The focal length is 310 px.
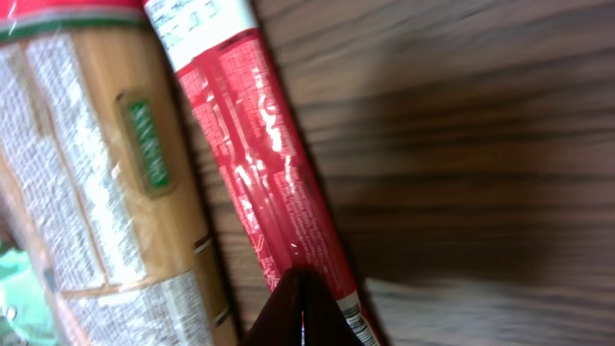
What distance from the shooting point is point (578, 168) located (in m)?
0.074

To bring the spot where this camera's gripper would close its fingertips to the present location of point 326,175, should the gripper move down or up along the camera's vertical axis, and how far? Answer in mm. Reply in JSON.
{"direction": "up", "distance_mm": 34}

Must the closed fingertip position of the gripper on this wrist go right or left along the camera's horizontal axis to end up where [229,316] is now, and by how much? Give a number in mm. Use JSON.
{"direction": "left", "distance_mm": 29}

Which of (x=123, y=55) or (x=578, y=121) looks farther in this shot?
(x=123, y=55)

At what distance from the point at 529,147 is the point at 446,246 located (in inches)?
1.33

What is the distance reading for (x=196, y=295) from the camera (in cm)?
10.6

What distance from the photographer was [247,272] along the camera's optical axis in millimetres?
119

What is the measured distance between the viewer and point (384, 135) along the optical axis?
8.9 cm

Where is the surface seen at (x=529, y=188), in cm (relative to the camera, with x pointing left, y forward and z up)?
(-5.7, 7.8, -0.4)

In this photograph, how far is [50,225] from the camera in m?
0.097

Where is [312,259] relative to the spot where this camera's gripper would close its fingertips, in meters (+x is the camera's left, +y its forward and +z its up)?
(-0.003, 0.002, 0.007)

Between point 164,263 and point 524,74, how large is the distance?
4.49 inches

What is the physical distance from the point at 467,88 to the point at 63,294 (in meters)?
0.140

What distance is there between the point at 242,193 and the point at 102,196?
0.138 ft

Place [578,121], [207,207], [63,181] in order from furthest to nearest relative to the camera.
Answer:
1. [207,207]
2. [63,181]
3. [578,121]

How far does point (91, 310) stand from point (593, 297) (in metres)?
0.146

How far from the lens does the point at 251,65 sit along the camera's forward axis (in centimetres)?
9.1

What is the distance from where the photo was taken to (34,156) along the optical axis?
0.303ft

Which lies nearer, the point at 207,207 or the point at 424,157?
the point at 424,157

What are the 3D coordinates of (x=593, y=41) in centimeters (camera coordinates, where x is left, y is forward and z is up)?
(-6.3, 6.8, 2.8)

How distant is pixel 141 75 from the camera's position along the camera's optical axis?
0.318 feet

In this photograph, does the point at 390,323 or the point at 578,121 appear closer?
the point at 578,121

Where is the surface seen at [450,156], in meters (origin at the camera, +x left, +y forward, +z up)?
(-0.039, 0.083, 0.004)

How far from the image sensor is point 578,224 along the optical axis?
0.249ft

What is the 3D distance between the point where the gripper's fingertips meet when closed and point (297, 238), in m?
0.014

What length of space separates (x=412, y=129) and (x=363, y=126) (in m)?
0.014

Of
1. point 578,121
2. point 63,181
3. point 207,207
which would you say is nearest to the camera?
point 578,121
